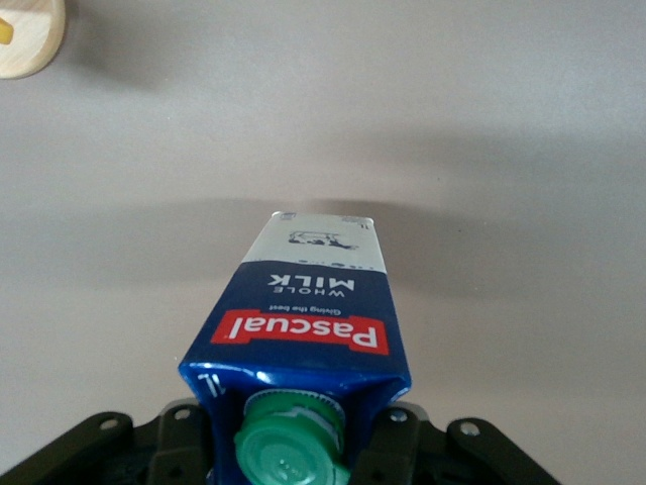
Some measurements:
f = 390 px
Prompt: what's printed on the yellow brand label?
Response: the label is red, and it says pascual

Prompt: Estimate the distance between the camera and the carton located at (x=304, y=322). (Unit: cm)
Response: 14.4

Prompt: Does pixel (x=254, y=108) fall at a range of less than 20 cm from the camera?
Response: No

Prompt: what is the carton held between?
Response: the two black gripper fingers

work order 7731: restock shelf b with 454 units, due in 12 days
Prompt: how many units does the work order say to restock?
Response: it says to restock 454 units.

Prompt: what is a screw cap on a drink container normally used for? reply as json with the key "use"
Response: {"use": "sealing the container and opening it to pour"}

